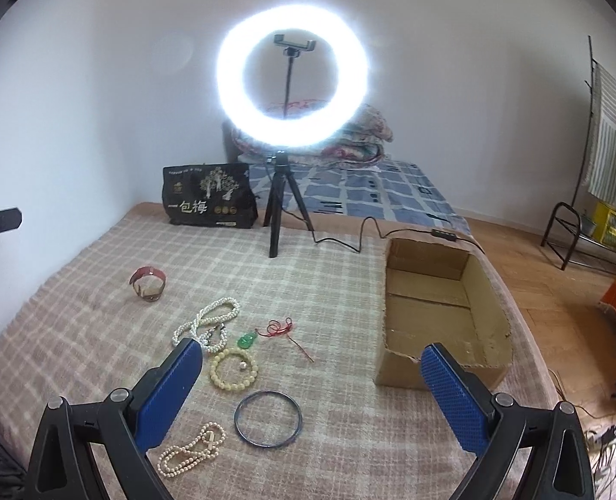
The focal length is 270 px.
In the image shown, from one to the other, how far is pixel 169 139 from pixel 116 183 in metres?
0.28

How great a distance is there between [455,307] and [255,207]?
18.88 inches

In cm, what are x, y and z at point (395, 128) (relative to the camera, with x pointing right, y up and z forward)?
(54.7, 77.3, 148.2)

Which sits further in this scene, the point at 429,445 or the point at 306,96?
the point at 306,96

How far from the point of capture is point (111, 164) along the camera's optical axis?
1.811 feet

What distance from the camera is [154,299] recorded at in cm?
37.6

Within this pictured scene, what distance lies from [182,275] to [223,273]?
7.7 cm

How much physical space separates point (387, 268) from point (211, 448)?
403 mm

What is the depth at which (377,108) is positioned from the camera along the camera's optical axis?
1.44 metres

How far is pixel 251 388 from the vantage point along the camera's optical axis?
0.26 metres

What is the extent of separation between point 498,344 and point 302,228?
467 millimetres

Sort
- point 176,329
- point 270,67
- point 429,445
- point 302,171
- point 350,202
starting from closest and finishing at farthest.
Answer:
point 429,445 → point 176,329 → point 350,202 → point 302,171 → point 270,67

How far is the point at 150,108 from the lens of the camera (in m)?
0.64

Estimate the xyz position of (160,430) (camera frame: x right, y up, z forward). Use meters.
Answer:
(-0.048, -0.058, 0.061)

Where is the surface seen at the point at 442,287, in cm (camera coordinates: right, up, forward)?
(23.8, -6.4, 42.2)

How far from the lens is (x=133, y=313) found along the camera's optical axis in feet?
1.12

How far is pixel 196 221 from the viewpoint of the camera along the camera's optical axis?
0.60 metres

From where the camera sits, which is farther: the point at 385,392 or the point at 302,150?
the point at 302,150

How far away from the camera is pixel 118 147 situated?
561mm

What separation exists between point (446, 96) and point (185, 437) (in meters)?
1.88

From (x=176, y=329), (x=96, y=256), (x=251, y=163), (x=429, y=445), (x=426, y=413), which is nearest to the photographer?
(x=429, y=445)

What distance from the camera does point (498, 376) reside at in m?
0.21

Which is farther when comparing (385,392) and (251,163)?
(251,163)
